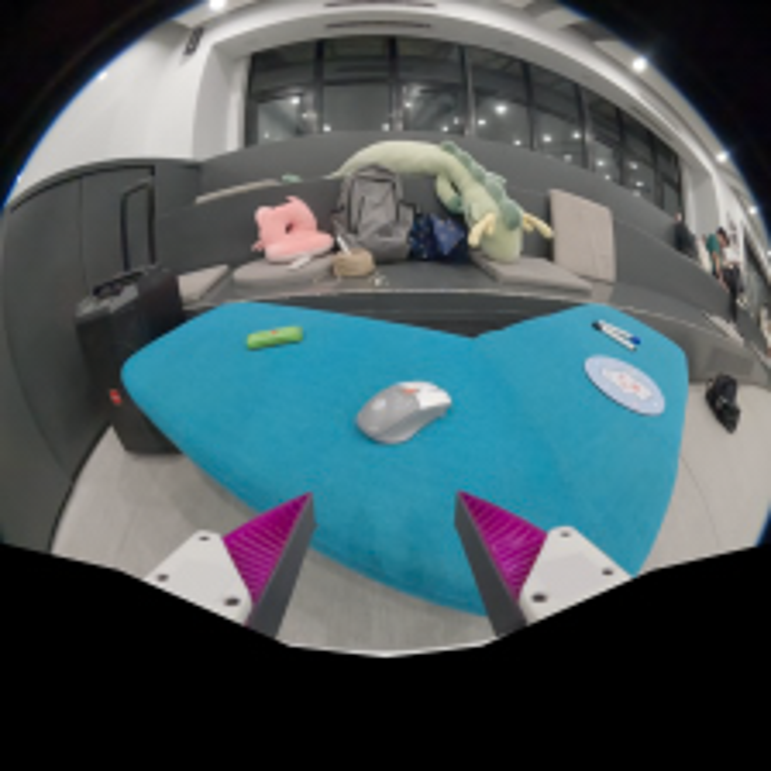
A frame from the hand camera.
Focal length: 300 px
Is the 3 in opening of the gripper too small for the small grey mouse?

nope

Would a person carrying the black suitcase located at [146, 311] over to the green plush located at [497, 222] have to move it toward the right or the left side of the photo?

right

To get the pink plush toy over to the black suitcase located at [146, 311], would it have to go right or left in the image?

left

